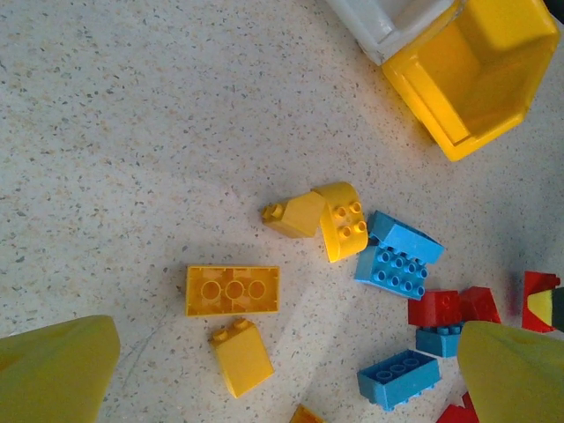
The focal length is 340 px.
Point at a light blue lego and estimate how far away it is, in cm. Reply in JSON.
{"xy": [398, 378], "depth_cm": 27.0}
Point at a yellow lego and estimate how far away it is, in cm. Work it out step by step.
Position in the image: (245, 365)
Edge pixels: (230, 327), (254, 387)
Size in pixels = √((254 - 230)² + (387 - 327)²) = 65 px
Real size ≈ 4.3 cm
Distance from the camera = focal length · real size / size in pixels = 340 · 4.3 / 65 = 22.5 cm
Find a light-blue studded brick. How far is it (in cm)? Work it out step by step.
Position in the image: (384, 269)
Edge pixels: (386, 289), (398, 254)
Size in pixels = √((398 - 386)² + (289 - 254)²) = 37 px
Real size ≈ 3.2 cm
Distance from the camera = focal length · real size / size in pixels = 340 · 3.2 / 37 = 29.4 cm
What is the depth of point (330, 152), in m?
0.299
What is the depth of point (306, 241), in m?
0.279
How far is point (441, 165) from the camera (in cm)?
36.7
